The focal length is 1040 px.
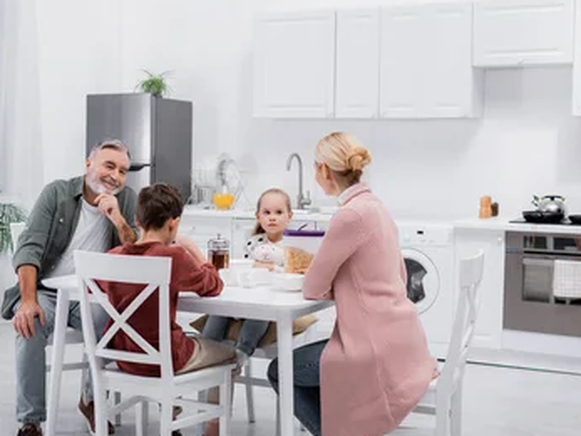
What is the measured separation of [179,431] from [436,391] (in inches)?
45.8

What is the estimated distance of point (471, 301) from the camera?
3.34 meters

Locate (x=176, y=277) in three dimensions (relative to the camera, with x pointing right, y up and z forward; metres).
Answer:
(-0.36, -0.19, 3.27)

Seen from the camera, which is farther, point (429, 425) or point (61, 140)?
point (61, 140)

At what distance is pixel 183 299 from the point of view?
3.38m

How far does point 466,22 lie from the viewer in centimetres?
591

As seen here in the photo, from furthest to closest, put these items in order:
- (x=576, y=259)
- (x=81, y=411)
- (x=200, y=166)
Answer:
1. (x=200, y=166)
2. (x=576, y=259)
3. (x=81, y=411)

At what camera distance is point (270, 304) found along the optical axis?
325cm

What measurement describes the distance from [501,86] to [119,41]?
2.76 m

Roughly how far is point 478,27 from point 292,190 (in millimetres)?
1652

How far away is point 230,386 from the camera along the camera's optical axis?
353 centimetres

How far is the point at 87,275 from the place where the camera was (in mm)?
3292

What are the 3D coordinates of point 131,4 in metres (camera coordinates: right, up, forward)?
(-1.13, 1.52, 7.37)

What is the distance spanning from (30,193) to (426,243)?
262cm

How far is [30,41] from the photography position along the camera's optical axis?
664cm

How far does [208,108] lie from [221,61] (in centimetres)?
33

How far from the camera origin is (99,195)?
403 cm

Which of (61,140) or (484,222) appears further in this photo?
(61,140)

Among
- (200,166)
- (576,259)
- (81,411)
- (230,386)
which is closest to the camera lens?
(230,386)

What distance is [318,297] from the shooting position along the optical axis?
3.33 m

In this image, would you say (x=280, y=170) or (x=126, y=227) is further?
(x=280, y=170)

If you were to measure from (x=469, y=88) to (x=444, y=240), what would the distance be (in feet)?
2.90

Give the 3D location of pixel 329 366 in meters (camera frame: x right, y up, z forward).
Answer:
(0.12, -0.46, 3.27)
